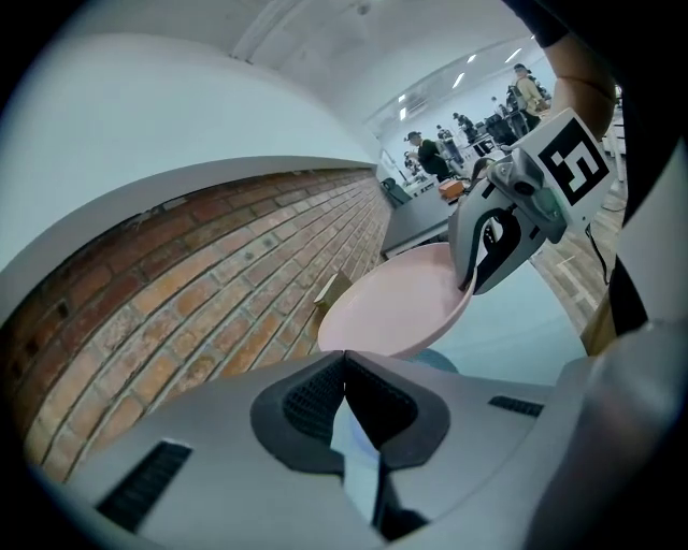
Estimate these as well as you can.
### Point column 235, row 210: how much farther than point column 211, row 306?
(a) 13.2 cm (b) 7.6 cm
(a) 13.2 cm

### Say whether point column 231, row 174 is located less than 20 cm from the camera that shot this.
(a) No (b) Yes
(a) No

### Does point column 259, row 307 appear closer to the camera than point column 335, row 155 in this picture?
(a) No (b) Yes
(b) Yes

